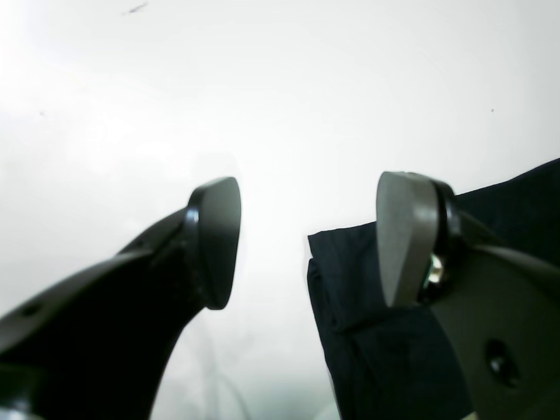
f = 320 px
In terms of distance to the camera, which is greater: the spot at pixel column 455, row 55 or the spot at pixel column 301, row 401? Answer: spot at pixel column 455, row 55
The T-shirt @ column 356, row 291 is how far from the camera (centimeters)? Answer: 28
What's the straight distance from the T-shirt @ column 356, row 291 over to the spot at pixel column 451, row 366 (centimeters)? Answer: 13
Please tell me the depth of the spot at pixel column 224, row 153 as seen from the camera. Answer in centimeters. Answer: 26
